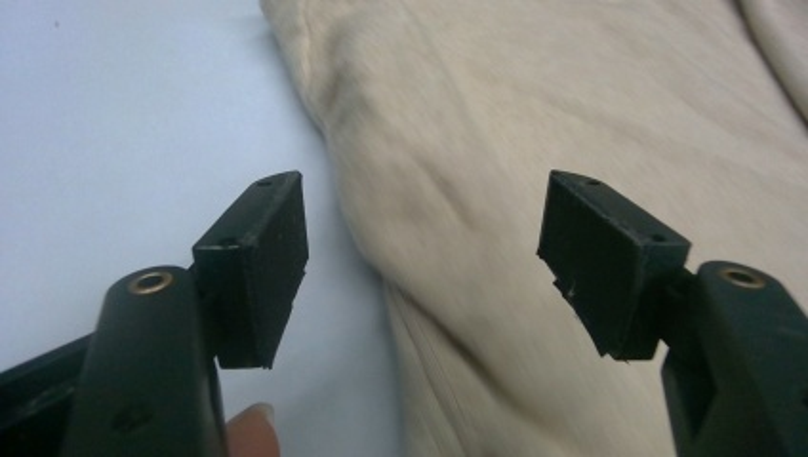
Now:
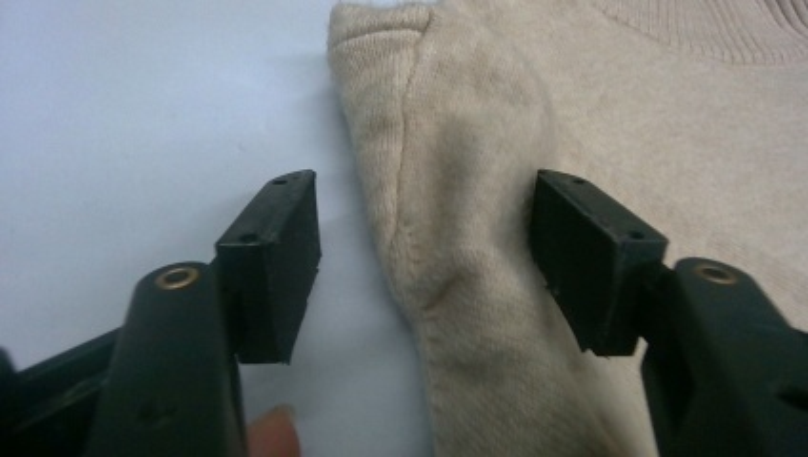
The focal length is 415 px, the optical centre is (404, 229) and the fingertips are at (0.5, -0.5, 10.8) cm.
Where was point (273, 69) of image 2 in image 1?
[223, 31]
